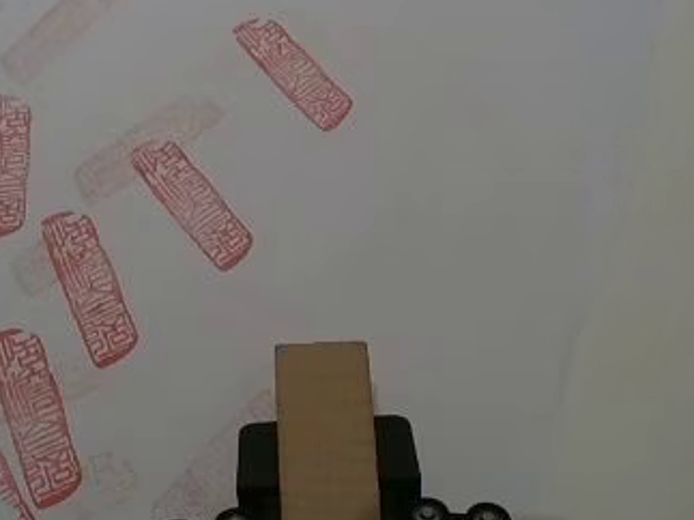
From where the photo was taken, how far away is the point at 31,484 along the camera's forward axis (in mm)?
177

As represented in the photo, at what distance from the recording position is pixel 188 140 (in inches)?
7.86

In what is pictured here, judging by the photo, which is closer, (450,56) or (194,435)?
(194,435)

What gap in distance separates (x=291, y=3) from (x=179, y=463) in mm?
114

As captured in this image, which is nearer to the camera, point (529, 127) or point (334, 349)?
point (334, 349)

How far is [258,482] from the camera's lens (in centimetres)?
15.4

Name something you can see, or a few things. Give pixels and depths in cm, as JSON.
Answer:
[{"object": "stamp", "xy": [325, 428], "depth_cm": 15.6}]

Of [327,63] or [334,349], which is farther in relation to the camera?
[327,63]

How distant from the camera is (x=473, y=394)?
0.595ft

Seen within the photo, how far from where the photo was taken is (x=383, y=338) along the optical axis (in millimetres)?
185

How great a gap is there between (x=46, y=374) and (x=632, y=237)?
134 mm

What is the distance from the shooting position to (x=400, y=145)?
199 millimetres

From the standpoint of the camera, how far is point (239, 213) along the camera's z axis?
19.4cm

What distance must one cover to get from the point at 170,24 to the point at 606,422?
138 millimetres

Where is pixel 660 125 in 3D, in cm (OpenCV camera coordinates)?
(7.3, -3.1, 19.9)

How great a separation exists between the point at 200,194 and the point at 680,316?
11.0cm

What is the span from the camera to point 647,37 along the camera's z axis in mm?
206

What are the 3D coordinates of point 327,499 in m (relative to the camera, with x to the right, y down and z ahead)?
(-0.004, 0.043, 0.152)
